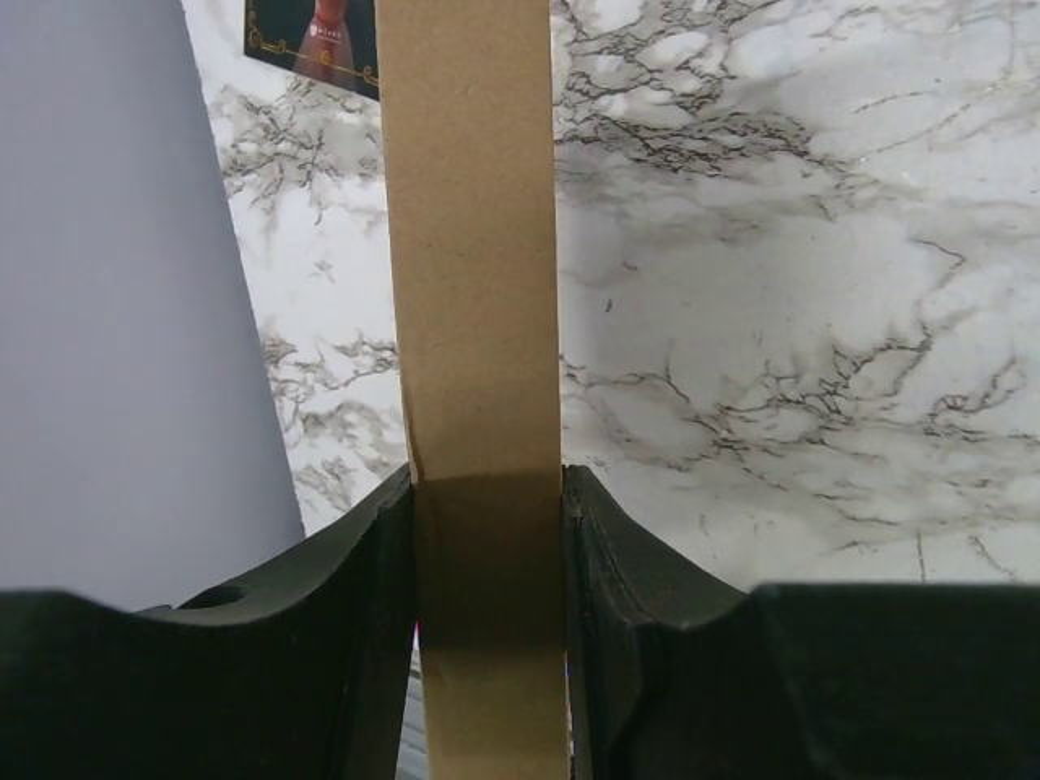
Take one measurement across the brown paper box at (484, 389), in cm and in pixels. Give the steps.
Real size: about 3.1 cm
Edge pixels: (401, 392), (557, 387)
Size in pixels = sqrt((557 - 401)^2 + (392 - 387)^2) = 156 px
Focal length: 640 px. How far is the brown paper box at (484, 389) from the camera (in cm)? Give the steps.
Depth = focal length * real size / size in pixels = 640 * 3.1 / 156 = 12.7 cm
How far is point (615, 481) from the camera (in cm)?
30.2
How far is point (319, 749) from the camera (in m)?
0.072
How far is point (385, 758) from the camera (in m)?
0.103
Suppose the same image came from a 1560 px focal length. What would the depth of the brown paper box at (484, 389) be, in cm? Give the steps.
Depth = focal length * real size / size in pixels = 1560 * 3.1 / 156 = 31.0 cm
